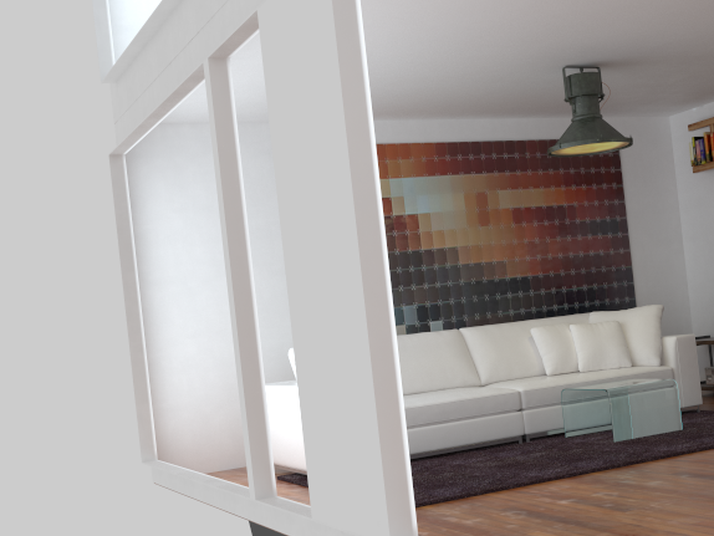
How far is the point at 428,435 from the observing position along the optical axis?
7.04 meters

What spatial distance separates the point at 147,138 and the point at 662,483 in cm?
449

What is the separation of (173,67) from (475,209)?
335 cm

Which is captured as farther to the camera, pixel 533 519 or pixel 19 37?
pixel 19 37

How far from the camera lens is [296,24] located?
165 inches

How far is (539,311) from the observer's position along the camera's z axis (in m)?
9.09

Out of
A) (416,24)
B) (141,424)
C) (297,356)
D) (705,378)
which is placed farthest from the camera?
(705,378)

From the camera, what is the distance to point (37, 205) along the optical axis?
912cm

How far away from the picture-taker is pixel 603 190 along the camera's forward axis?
9.45 m

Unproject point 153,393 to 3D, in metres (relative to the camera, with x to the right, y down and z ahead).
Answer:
(-1.41, 0.88, 7.86)

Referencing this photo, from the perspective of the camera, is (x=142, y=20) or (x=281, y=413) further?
(x=142, y=20)

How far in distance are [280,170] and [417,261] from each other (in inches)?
169

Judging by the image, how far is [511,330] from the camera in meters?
8.15

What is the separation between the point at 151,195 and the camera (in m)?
7.98

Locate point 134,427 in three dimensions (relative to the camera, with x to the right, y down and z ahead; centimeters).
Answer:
(-179, 129, 912)

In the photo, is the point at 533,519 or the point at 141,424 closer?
the point at 533,519

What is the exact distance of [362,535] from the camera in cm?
400

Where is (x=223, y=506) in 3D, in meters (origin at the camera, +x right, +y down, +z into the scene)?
(-0.73, 1.32, 6.13)

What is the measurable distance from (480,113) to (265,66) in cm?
447

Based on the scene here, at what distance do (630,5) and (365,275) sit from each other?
9.74ft

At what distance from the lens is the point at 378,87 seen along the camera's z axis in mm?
7495

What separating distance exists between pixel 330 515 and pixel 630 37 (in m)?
3.82

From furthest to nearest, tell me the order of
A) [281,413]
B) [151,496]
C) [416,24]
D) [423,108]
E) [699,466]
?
[151,496]
[423,108]
[281,413]
[416,24]
[699,466]
